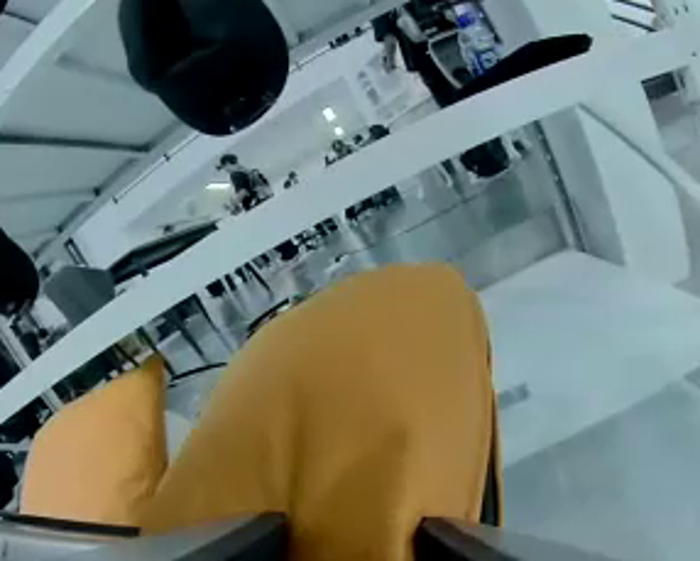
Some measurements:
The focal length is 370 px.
The camera's distance to the spot at pixel (x=170, y=148) comes out to 98 cm.
From the look of it, the spot at pixel (x=111, y=189) is 101 cm from the camera.
Taking depth into account, the spot at pixel (x=111, y=189) and the spot at pixel (x=515, y=439) are 121 cm apart.
The spot at pixel (x=175, y=138) appears at a camera distance of 97 cm.
From the viewpoint of this photo, the spot at pixel (x=67, y=145) is 68 cm away.
From the look of it, the spot at pixel (x=515, y=439) is 47 cm from the camera.
